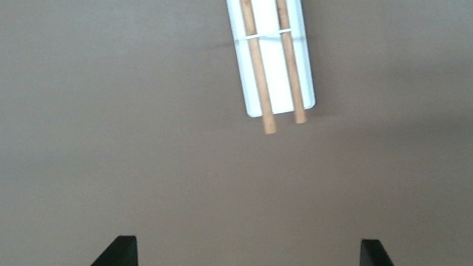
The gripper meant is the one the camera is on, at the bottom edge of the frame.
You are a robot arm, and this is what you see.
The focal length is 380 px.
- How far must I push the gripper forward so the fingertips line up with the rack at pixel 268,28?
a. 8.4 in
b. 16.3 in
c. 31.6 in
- b. 16.3 in
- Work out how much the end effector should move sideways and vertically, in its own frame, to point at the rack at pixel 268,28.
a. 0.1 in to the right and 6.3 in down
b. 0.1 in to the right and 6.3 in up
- b. 0.1 in to the right and 6.3 in up
